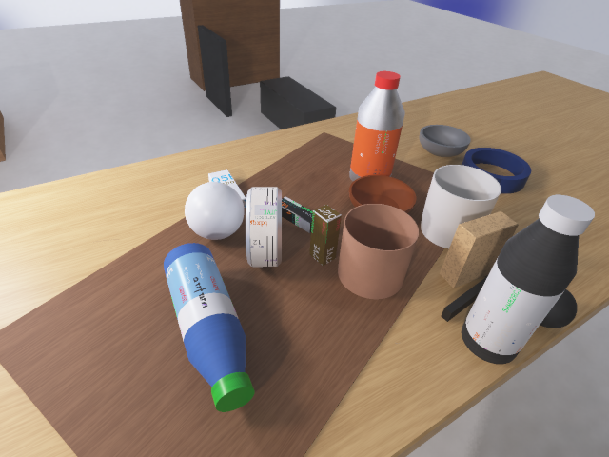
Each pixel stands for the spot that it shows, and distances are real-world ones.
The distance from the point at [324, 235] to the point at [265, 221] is 7 cm.
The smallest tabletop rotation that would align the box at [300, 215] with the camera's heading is 52°.
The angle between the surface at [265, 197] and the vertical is 85°.
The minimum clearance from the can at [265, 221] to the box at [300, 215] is 3 cm.
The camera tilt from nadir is 50°.
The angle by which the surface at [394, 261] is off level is 90°.
